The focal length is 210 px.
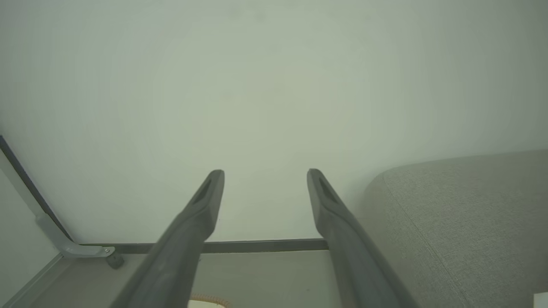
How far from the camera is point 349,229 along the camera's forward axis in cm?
7.7

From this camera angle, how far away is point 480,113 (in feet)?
1.438

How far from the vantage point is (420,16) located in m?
0.373

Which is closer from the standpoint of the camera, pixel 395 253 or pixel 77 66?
pixel 395 253

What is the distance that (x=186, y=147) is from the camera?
1.874 ft

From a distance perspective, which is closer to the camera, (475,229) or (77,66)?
(475,229)

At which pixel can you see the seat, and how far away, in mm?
[462,214], 291 mm

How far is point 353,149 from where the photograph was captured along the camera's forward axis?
1.697ft

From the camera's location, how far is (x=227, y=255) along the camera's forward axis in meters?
0.735

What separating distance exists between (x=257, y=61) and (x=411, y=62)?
0.310 metres

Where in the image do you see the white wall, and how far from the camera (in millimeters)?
[274, 85], 465 millimeters

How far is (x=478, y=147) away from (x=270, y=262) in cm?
63.3

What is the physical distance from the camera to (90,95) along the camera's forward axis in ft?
1.725

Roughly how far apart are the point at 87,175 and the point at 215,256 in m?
0.490

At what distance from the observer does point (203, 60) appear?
17.94 inches

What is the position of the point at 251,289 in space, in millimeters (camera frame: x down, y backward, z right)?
(345, -613, -68)

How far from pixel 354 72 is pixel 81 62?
2.079 feet

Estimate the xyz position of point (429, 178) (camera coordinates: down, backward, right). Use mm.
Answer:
(13, -381, 283)
